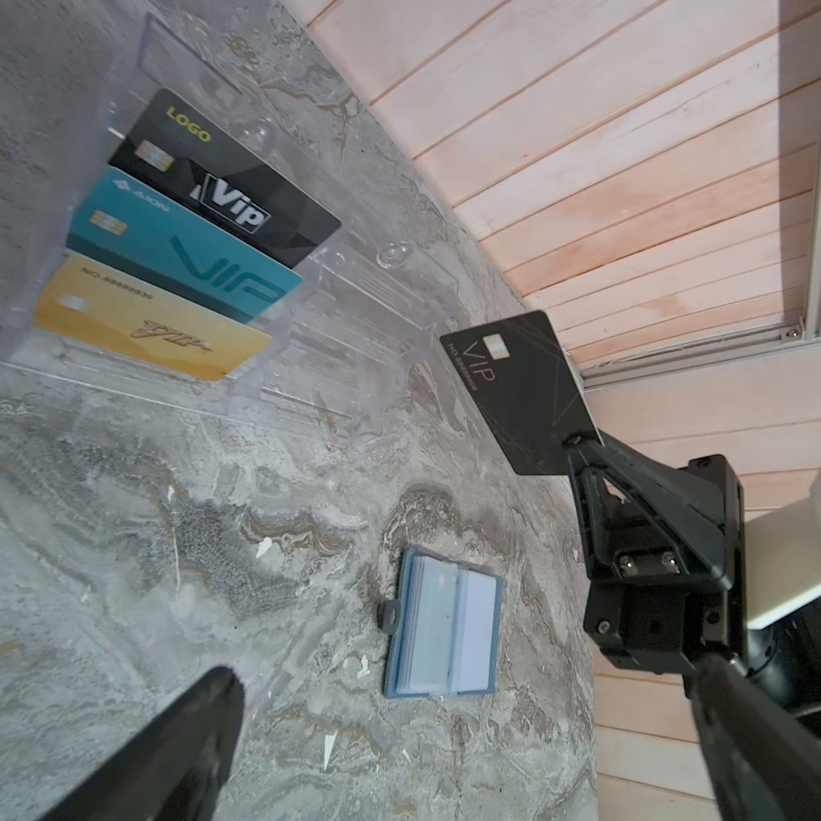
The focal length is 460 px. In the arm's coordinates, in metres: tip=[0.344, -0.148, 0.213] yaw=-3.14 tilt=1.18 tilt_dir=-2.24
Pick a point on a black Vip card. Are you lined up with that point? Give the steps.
Black Vip card: at (174, 152)
Where the gripper would land, going straight down: (66, 644)
Gap right in the picture ≈ -0.034 m, after correcting for the viewing angle (in raw pixels, the point is right of the landing spot)
Gap up in the picture ≈ 0.174 m
Picture right, in the arm's axes = (cos(yaw), sin(yaw)) = (cos(-3.14), sin(-3.14)) = (-1.000, -0.002)
Picture up, in the arm's axes = (-sin(yaw), cos(yaw)) = (0.002, -1.000)
Move = gap right * picture right + gap up * picture up = -0.034 * (-1.000, -0.002) + 0.174 * (0.002, -1.000) = (0.034, -0.174) m
Goal = tip + move = (0.344, -0.148) + (0.034, -0.174) = (0.378, -0.322) m
Distance to move = sqrt(0.034^2 + (-0.174)^2) = 0.177 m
Lined up (within 0.02 m)? 0.177 >= 0.02, so no
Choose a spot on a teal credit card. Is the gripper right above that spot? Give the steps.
Teal credit card: at (133, 229)
Where the gripper would land, going straight down: (66, 644)
Gap right in the picture ≈ -0.033 m, after correcting for the viewing angle (in raw pixels, the point is right of the landing spot)
Gap up in the picture ≈ 0.152 m
Picture right, in the arm's axes = (cos(yaw), sin(yaw)) = (cos(-3.14), sin(-3.14)) = (-1.000, -0.002)
Picture up, in the arm's axes = (-sin(yaw), cos(yaw)) = (0.002, -1.000)
Move = gap right * picture right + gap up * picture up = -0.033 * (-1.000, -0.002) + 0.152 * (0.002, -1.000) = (0.033, -0.152) m
Goal = tip + move = (0.344, -0.148) + (0.033, -0.152) = (0.377, -0.300) m
Distance to move = sqrt(0.033^2 + (-0.152)^2) = 0.156 m
Lined up (within 0.02 m)? 0.156 >= 0.02, so no
